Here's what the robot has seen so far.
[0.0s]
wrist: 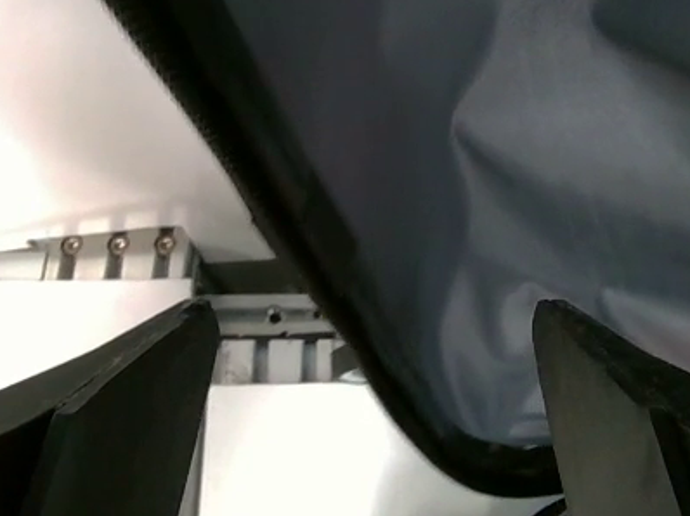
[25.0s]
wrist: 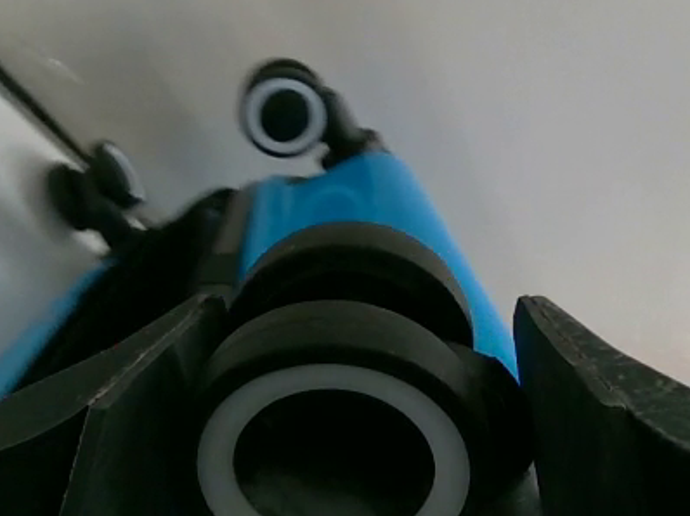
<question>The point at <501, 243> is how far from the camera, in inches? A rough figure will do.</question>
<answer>Roughly 27 inches.</answer>
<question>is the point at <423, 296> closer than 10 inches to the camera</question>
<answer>Yes.</answer>
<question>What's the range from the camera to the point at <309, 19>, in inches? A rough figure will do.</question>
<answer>Roughly 20 inches.</answer>
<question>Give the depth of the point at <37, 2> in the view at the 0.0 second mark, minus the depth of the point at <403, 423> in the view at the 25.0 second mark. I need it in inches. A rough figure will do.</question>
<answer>6 inches.</answer>
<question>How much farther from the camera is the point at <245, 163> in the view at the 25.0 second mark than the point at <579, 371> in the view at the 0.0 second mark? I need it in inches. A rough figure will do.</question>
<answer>19 inches.</answer>
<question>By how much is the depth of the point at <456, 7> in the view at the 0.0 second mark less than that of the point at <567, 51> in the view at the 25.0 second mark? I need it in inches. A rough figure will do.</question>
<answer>13 inches.</answer>
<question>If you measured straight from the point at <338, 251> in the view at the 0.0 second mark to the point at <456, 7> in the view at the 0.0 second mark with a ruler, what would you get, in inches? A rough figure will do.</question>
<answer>Roughly 3 inches.</answer>
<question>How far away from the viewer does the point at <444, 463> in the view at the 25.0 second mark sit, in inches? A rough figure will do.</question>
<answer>Roughly 5 inches.</answer>
